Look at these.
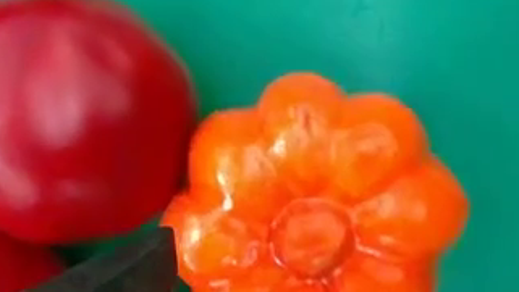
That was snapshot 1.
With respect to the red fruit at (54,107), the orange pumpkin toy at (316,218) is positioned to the right in the frame.
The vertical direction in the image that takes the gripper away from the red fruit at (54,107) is down.
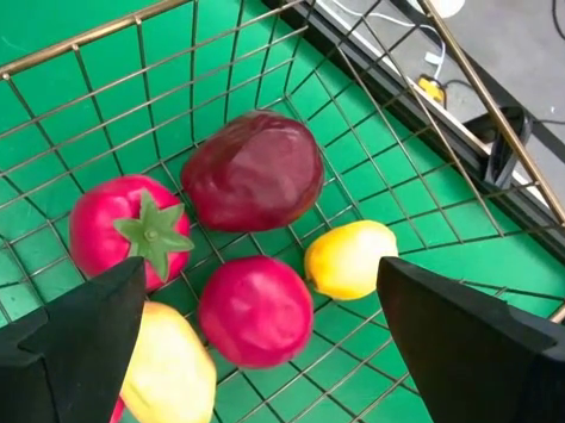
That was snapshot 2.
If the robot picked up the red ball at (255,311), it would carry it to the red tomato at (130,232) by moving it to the left in the frame.
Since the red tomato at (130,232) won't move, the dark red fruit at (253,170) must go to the left in the image to meet it.
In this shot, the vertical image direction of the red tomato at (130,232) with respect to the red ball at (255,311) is up.
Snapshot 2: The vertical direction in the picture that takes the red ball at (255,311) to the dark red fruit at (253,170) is up.
